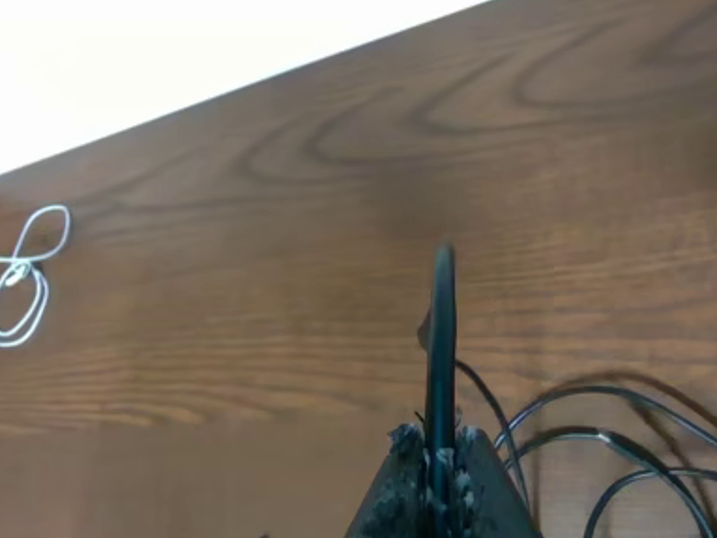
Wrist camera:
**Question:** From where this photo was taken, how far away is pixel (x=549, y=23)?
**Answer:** Its depth is about 19 inches.

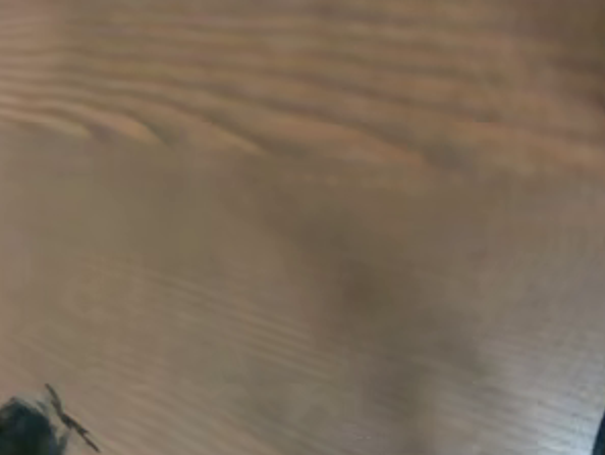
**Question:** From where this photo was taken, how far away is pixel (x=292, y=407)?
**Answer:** Its depth is about 12 inches.

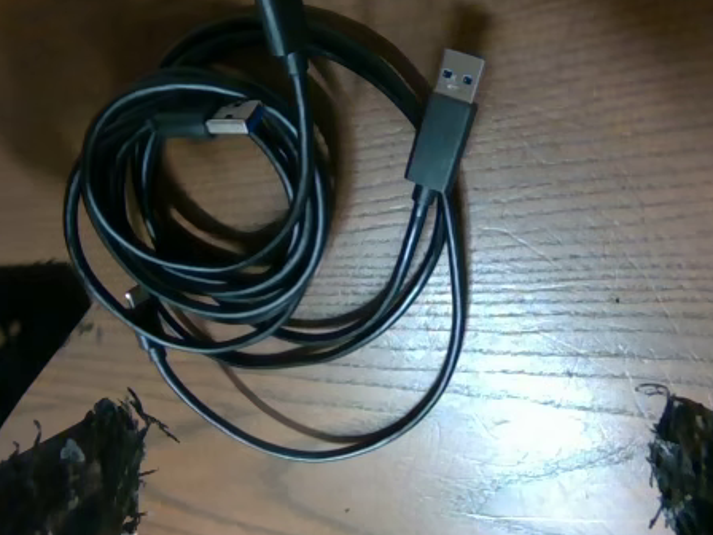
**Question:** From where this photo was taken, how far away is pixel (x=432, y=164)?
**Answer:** Its depth is about 6 inches.

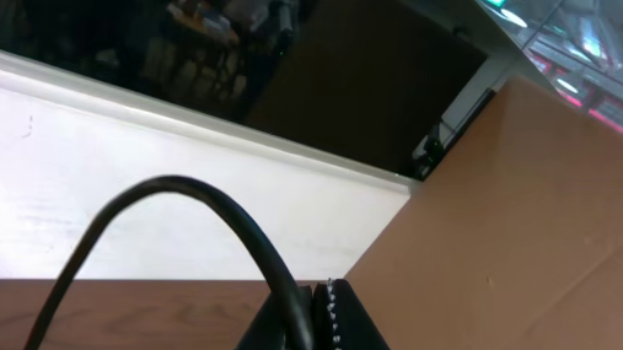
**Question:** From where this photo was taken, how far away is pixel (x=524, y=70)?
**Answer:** Its depth is about 41 inches.

